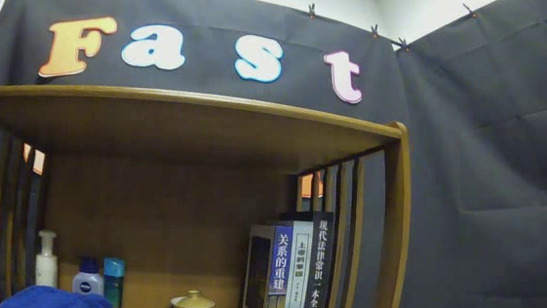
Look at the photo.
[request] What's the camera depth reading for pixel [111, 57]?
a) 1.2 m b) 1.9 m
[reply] a)
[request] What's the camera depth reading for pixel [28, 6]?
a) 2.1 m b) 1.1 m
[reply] b)
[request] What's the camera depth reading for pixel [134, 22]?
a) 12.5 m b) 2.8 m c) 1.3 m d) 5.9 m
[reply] c)
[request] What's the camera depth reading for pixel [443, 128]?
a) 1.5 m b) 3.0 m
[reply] a)
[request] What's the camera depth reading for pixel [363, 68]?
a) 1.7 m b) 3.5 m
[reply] a)
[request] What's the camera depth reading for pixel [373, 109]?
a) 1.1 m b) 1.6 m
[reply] b)
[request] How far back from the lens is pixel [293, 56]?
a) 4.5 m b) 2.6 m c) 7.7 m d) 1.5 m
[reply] d)
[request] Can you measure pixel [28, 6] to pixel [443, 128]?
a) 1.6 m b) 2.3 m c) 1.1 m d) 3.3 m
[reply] b)
